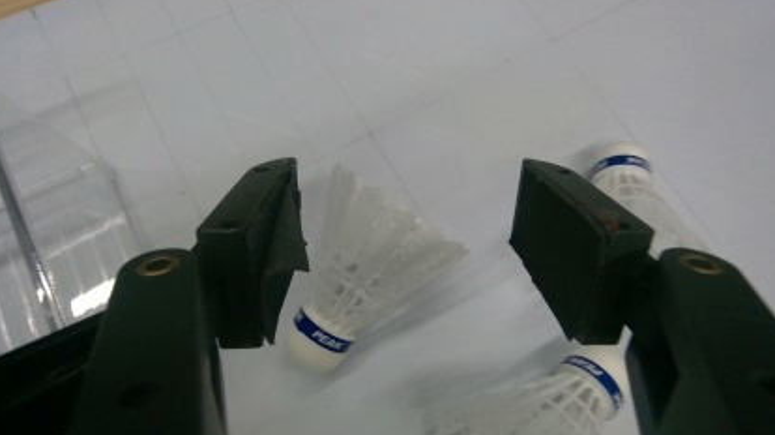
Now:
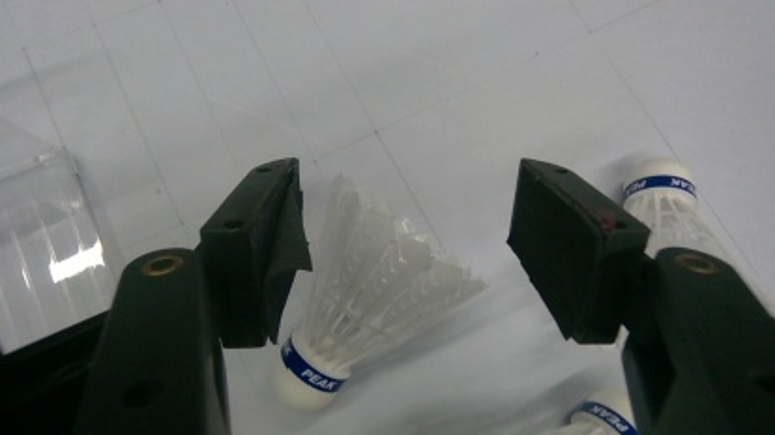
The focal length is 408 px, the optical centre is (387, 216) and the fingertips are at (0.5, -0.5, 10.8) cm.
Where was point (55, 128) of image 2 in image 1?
[93, 143]
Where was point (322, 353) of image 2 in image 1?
[330, 318]
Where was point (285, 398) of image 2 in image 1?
[297, 359]
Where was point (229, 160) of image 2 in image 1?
[242, 163]
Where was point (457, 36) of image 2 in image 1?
[437, 49]
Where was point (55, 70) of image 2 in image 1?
[92, 95]
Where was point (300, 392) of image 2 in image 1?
[311, 353]
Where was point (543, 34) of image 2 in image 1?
[513, 44]
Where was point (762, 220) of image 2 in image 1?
[717, 193]
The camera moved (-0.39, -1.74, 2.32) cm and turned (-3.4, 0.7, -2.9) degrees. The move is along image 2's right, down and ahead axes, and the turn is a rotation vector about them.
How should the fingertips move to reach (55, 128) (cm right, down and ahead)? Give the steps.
Match in image 1: (93, 143)
Lens distortion: small
Without the rotation = (93, 143) rotated by (3.4, -0.7, 2.9) degrees = (86, 102)
Shift in x = 86 - 55 = 31 px
Pixels from centre = 86 - 387 = -301 px
Depth = (focal length * move right - pixels from centre * move ahead) / shift = (408 * (-0.39) - (-301) * 2.32) / 31 = (-159.12 - (-698.32)) / 31 = 539.2 / 31 = 17.4 cm
Right of the camera ~ -14.4 cm
Down from the camera ~ -3.8 cm
From the fingertips = (right, down, depth) - fingertips = (-14.4, -3.8, 17.4) - (0.5, -0.5, 10.8) = (-14.9, -3.3, 6.6) cm
Between the fingers? no
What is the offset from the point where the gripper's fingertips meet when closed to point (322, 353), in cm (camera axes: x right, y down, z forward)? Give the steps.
Match in image 1: (330, 318)
Lens distortion: small
Without the rotation = (330, 318) rotated by (3.4, -0.7, 2.9) degrees = (321, 290)
Shift in y = 290 - 353 = -63 px
Pixels from centre = 290 - 216 = 74 px
Depth = (focal length * move down - pixels from centre * move ahead) / shift = (408 * (-1.74) - 74 * 2.32) / (-63) = (-709.92 - 171.68) / (-63) = -881.6 / (-63) = 14.0 cm
Right of the camera = (x - centre x) * depth / focal length = (322 - 387) * 14.0 / 408 = -2.2 cm
Down from the camera = (y - centre y) * depth / focal length = (353 - 216) * 14.0 / 408 = 4.7 cm
From the fingertips = (right, down, depth) - fingertips = (-2.2, 4.7, 14.0) - (0.5, -0.5, 10.8) = (-2.7, 5.2, 3.2) cm
Between the fingers? no
